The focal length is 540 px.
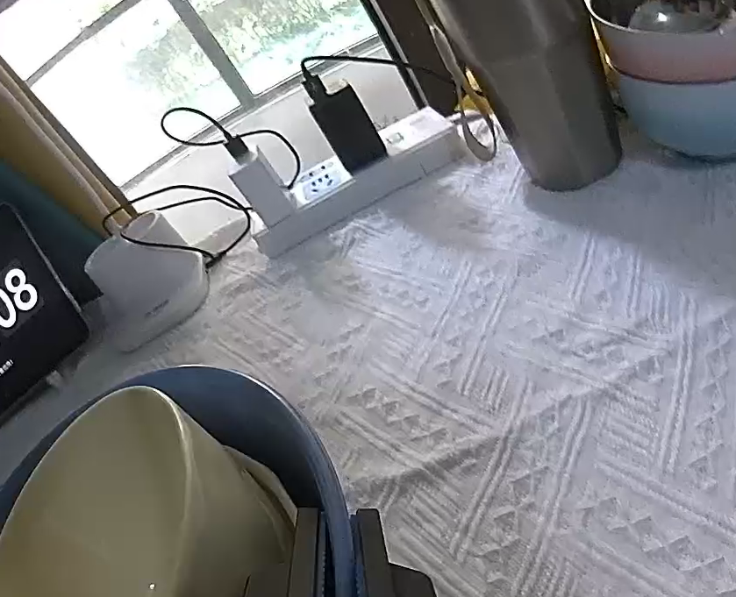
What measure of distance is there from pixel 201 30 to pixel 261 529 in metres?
1.958

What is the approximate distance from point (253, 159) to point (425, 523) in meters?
0.295

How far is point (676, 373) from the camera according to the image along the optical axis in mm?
204

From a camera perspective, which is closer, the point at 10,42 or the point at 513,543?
the point at 513,543

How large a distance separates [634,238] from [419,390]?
0.147m

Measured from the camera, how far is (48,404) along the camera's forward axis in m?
0.439

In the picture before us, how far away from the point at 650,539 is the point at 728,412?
2.46 inches

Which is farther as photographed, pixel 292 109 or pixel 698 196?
pixel 292 109

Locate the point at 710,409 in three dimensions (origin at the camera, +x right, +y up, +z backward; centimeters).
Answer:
(14.0, -3.9, -18.5)

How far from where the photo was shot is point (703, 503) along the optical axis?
160mm

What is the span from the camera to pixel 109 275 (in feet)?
1.448

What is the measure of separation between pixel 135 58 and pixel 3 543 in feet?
6.501

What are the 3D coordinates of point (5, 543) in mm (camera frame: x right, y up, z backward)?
(-117, -75, -132)

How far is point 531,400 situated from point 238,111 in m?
1.890

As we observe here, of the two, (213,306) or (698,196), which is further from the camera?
(213,306)

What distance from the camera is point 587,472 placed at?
7.64 inches

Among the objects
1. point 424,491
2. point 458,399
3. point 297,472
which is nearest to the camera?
point 297,472

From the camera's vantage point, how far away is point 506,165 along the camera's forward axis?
38.5 cm

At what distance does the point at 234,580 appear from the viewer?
96 millimetres

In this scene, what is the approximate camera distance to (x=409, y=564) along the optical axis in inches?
7.81

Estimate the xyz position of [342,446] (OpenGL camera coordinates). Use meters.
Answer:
(-0.012, -0.073, -0.261)

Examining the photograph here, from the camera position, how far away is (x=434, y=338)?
0.949ft

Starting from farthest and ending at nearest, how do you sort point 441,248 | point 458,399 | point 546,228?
point 441,248
point 546,228
point 458,399
